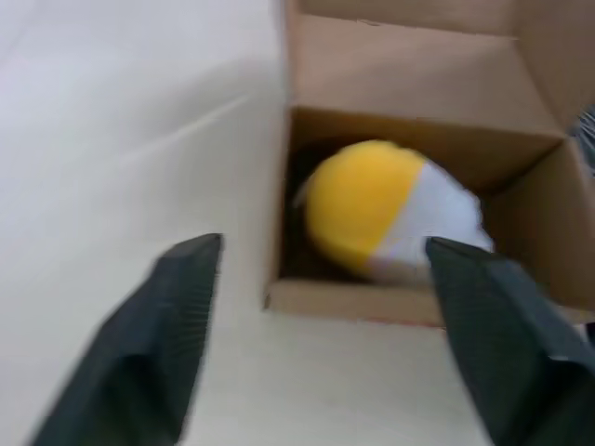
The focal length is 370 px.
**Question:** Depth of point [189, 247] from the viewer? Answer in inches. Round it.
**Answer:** Estimated at 3 inches.

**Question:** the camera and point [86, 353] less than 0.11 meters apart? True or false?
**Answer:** true

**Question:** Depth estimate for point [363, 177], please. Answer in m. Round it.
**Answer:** 0.17 meters.

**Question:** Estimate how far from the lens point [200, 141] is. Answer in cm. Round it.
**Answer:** It's about 22 centimeters away.

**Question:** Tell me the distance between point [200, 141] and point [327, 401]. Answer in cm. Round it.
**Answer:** Best guess: 16 centimeters.

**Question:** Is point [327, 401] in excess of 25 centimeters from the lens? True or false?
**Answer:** false

